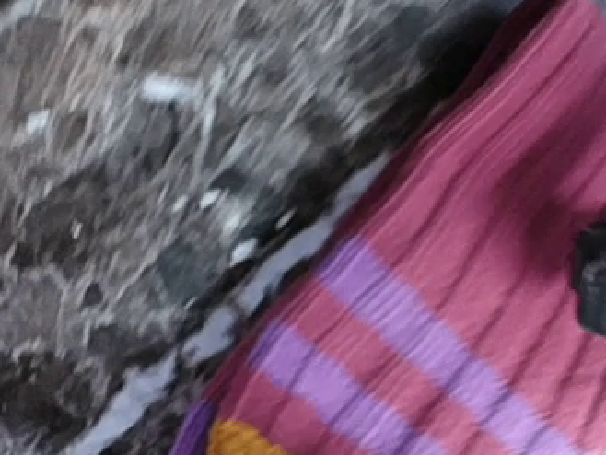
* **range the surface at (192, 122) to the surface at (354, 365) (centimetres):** 5.3
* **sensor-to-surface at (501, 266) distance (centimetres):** 11.7
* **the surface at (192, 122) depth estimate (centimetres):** 11.5
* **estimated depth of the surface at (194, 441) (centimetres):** 10.3
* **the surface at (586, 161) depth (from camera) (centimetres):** 12.4
